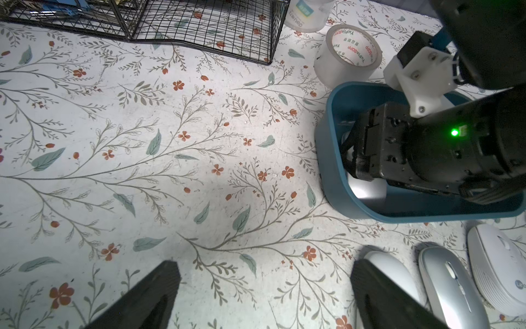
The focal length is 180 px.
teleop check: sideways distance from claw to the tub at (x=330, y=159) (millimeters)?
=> The left/right gap between the gripper fingers and the tub at (x=330, y=159) measures 77 mm right.
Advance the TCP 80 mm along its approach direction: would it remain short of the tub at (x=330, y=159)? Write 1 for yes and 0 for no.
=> 1
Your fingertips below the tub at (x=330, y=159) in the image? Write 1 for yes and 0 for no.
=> 1.
